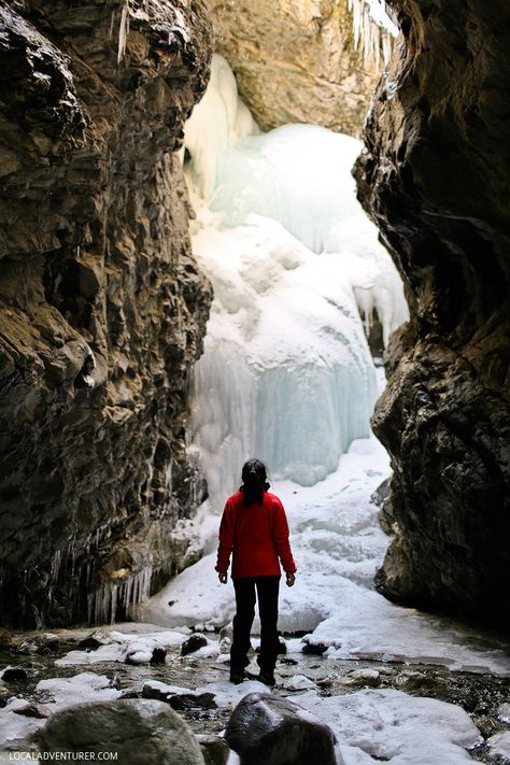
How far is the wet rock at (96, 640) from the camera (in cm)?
566.4
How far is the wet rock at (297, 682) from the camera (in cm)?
428.9
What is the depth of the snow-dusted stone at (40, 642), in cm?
539.5
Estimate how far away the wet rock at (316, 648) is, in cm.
592.6
